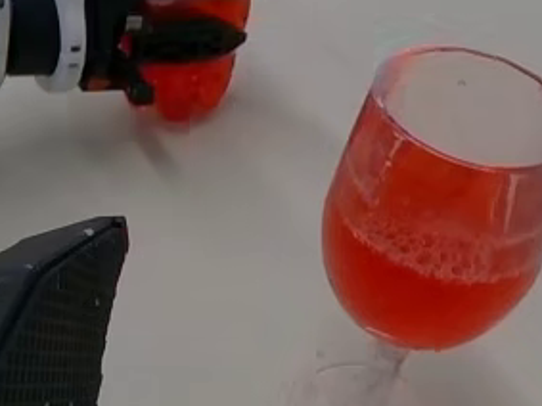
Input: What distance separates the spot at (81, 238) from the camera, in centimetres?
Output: 9.1 centimetres
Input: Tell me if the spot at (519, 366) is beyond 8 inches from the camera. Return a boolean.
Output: true
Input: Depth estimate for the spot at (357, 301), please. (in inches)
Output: 9.1 inches
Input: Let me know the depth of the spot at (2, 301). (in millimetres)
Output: 75 millimetres
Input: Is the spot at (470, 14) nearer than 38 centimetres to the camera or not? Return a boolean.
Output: false
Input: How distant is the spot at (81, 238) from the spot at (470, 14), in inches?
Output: 21.8 inches
